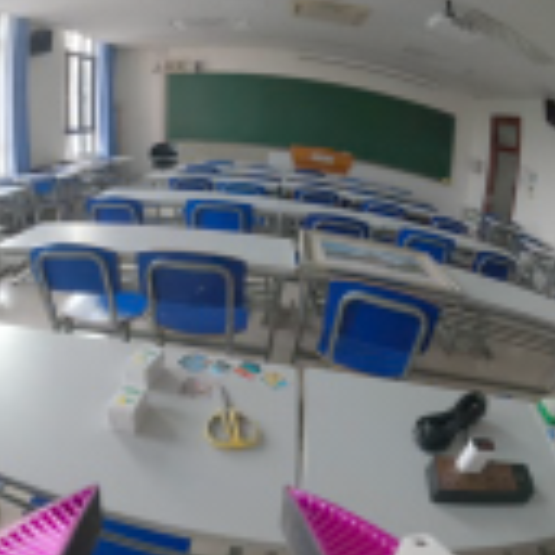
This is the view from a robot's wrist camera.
**Question:** Tell me by how much pixel (336, 244) is farther from the camera than the dark flat block seen at (483, 483).
A. 1.1 m B. 2.3 m
**Answer:** A

**Question:** Depth of pixel (41, 379) from the viewer?
A. 0.3 m B. 0.6 m C. 1.1 m D. 0.2 m
**Answer:** B

**Question:** From this vantage point, how far off is the green board seen at (310, 119)?
A. 46.0 m B. 6.6 m C. 12.6 m D. 24.1 m
**Answer:** B

**Question:** How far is pixel (418, 97) from me, looking through this camera?
A. 14.0 m B. 6.4 m
**Answer:** B

**Question:** What's the camera's distance to pixel (448, 223)?
A. 4.2 m B. 2.9 m C. 6.1 m
**Answer:** B

